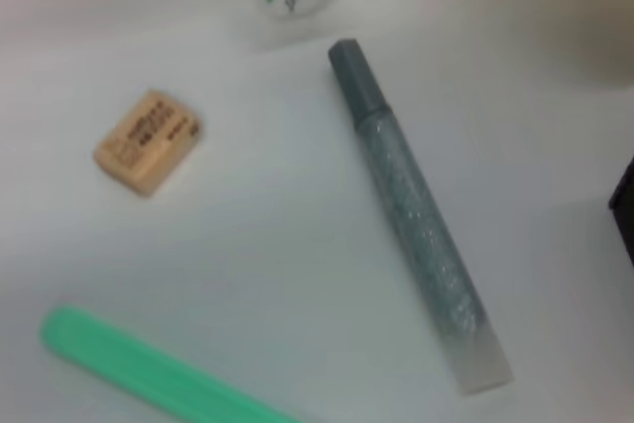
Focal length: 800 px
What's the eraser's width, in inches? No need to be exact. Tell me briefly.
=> Probably around 1 inch.
